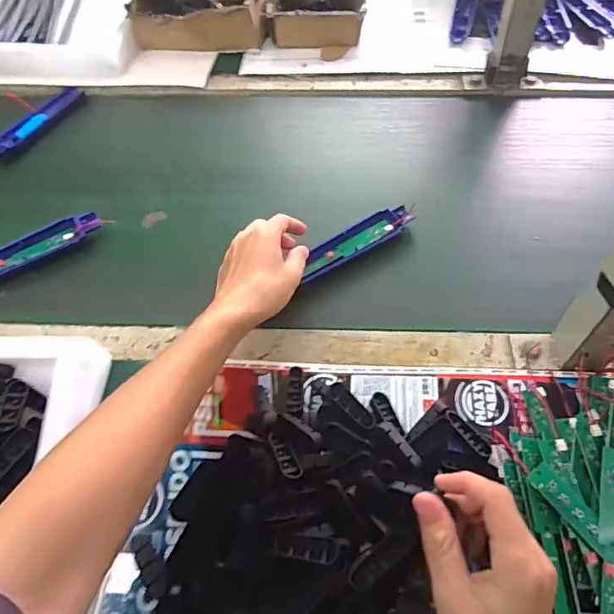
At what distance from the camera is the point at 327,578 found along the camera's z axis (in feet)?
1.17

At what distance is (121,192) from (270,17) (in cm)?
36.4

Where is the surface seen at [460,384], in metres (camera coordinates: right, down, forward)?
(0.143, 0.069, 0.455)

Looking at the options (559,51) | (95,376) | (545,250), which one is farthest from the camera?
(559,51)

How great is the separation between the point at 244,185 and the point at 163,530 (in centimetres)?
43.5

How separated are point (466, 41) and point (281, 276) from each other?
0.59 meters

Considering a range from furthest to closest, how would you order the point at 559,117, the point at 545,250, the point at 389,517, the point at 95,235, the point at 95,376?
1. the point at 559,117
2. the point at 95,235
3. the point at 545,250
4. the point at 95,376
5. the point at 389,517

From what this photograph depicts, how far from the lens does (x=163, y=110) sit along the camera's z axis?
0.74m

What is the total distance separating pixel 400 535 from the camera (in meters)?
0.37

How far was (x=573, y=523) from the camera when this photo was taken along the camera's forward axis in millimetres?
367

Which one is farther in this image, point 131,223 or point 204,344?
point 131,223

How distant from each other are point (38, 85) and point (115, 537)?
78.9 cm

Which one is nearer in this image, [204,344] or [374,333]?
[204,344]

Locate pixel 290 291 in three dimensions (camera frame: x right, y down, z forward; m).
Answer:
(-0.014, -0.016, 0.459)

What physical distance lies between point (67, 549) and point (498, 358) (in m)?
0.38

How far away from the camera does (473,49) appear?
0.75 metres

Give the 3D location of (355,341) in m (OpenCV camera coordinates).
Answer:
(0.051, 0.032, 0.499)

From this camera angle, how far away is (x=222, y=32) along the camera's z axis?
2.464ft

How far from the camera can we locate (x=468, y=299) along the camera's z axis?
52.6cm

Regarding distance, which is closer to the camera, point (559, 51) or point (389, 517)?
point (389, 517)

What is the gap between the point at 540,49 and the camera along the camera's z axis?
0.76 metres

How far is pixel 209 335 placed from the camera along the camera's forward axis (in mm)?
383

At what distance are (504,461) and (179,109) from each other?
0.65m
